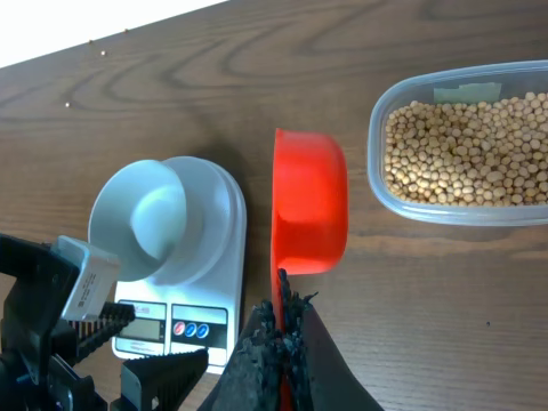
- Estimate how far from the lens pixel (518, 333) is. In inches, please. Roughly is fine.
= 11
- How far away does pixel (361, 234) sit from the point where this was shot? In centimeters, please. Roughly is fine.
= 35
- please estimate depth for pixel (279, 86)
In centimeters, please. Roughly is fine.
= 43
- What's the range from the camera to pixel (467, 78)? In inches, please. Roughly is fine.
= 11
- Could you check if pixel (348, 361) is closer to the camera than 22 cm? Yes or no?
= No.
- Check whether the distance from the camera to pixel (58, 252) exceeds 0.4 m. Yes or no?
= No.
